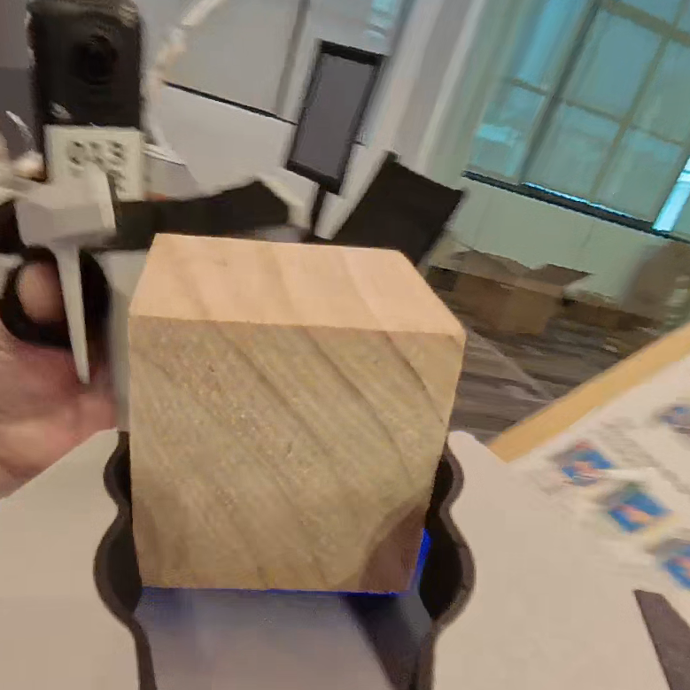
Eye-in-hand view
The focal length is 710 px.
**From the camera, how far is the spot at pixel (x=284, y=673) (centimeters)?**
That's 46.4 centimeters.

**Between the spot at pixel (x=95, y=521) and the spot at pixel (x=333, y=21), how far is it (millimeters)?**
Just about 5699 millimeters.

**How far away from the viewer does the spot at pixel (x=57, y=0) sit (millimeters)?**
Approximately 298 millimeters.

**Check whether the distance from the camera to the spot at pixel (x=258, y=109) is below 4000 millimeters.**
No.

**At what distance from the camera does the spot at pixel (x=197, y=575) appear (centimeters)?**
11.5 centimeters from the camera.

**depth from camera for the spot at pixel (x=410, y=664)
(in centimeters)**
About 51.8 centimeters from the camera.

